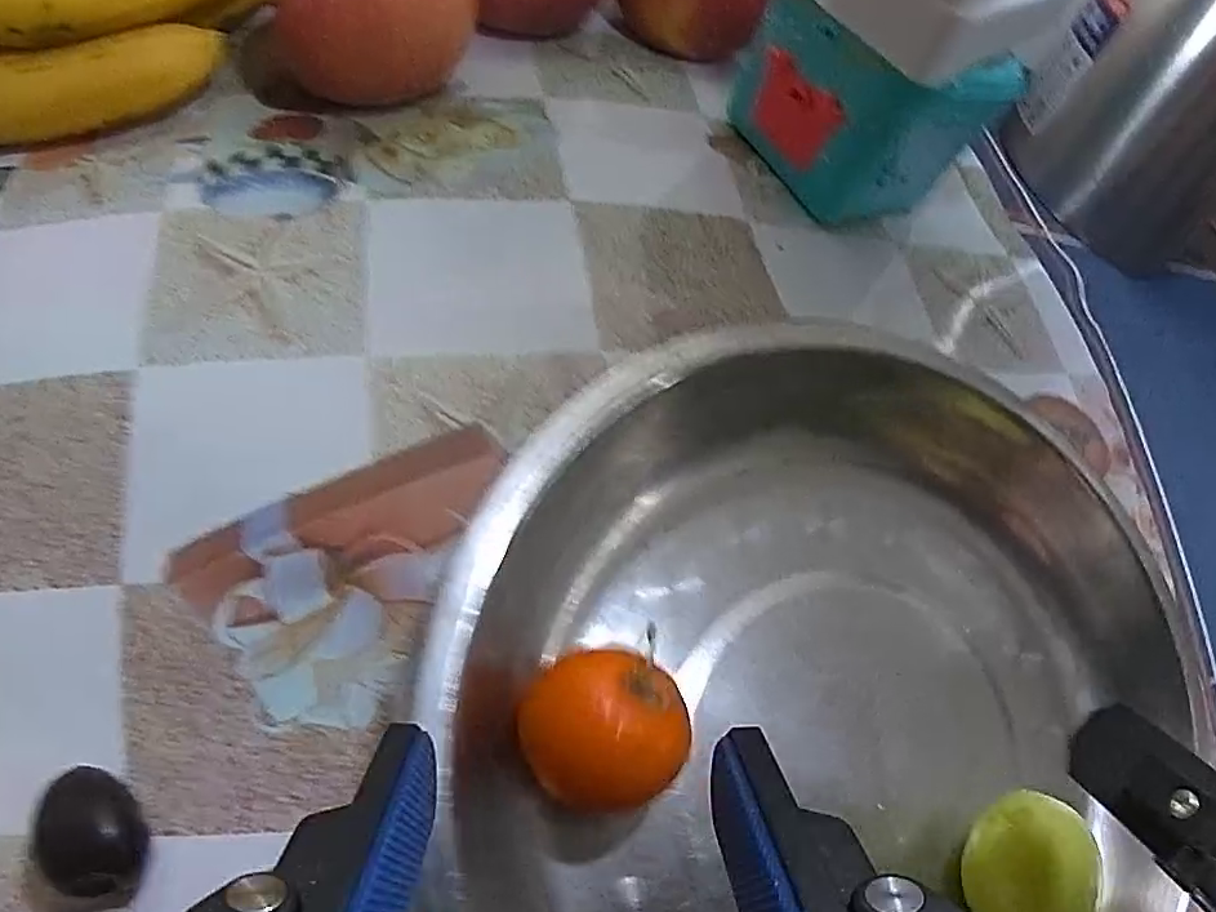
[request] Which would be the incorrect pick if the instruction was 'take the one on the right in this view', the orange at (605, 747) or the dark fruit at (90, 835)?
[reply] the dark fruit
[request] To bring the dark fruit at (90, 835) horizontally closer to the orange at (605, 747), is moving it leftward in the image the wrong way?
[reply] yes
